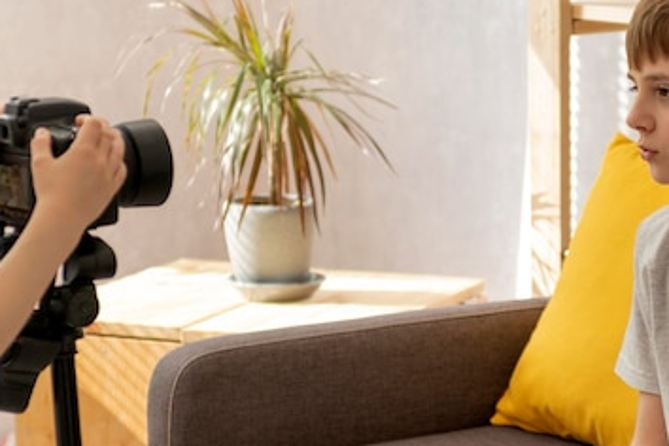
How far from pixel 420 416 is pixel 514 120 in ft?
3.58

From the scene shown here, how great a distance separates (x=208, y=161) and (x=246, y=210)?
86cm

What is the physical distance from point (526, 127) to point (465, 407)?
1.03 metres

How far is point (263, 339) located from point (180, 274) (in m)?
0.95

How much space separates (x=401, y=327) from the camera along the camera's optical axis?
2.43m

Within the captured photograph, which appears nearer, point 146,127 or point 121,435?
point 146,127

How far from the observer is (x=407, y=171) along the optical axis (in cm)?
365

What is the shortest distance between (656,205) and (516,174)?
1057 mm

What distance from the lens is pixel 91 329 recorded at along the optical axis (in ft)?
9.48

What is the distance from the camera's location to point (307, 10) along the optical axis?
3821 mm

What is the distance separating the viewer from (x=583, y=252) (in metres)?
2.43

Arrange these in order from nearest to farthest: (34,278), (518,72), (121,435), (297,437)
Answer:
(34,278) < (297,437) < (121,435) < (518,72)

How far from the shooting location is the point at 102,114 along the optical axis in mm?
3709

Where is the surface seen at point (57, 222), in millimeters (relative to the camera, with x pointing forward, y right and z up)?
(1514, -241, 1)

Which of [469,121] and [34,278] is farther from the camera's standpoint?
[469,121]

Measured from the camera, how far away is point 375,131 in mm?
3688

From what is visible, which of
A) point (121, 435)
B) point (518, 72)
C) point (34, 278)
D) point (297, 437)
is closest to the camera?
point (34, 278)

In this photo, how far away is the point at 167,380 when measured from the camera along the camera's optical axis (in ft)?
7.56

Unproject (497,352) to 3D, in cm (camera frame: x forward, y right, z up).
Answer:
(250, 24, -19)

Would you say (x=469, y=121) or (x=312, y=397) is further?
(x=469, y=121)

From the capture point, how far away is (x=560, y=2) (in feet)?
9.24

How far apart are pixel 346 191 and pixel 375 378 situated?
1.43 m

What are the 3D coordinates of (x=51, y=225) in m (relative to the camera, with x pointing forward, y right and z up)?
(1.51, -0.25, 0.00)
